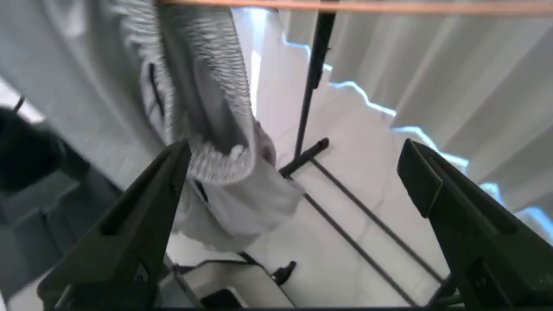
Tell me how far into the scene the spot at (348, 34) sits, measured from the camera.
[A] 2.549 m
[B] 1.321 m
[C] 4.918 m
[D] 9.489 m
[B] 1.321 m

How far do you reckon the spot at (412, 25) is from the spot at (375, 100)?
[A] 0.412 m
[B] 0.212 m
[A] 0.412 m

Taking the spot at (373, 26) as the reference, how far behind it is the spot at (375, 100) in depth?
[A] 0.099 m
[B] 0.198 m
[B] 0.198 m

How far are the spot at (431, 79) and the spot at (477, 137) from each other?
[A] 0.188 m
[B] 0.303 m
[B] 0.303 m

